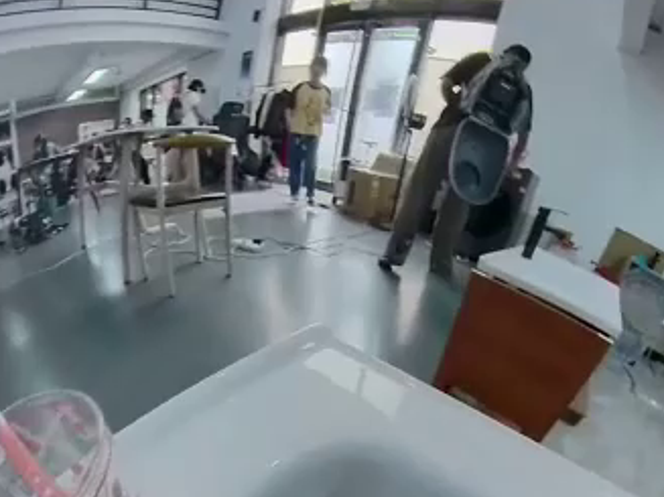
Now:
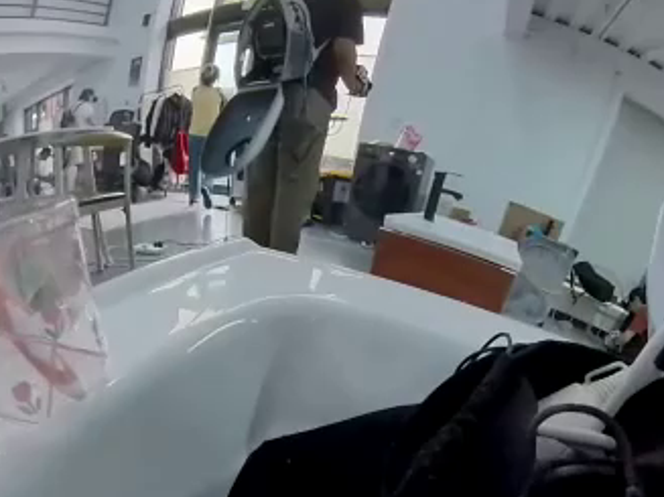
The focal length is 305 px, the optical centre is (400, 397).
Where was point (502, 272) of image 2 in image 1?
[596, 337]
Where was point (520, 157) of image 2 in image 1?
[630, 181]
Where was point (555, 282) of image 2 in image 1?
[654, 322]
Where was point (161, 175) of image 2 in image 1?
[268, 167]
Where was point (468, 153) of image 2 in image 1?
[577, 180]
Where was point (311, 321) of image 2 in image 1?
[368, 464]
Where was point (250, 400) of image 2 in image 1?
out of view
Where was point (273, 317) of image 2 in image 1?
[330, 458]
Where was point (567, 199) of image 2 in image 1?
out of view
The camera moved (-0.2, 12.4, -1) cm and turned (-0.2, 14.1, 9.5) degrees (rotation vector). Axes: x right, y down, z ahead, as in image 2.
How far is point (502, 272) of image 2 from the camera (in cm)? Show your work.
Same point in image 1: (596, 337)
Lens distortion: too large to triangulate
Estimated depth ≈ 74.7 cm
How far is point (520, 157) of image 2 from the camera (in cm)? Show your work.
Same point in image 1: (630, 181)
Lens distortion: too large to triangulate
Estimated depth ≈ 231.4 cm
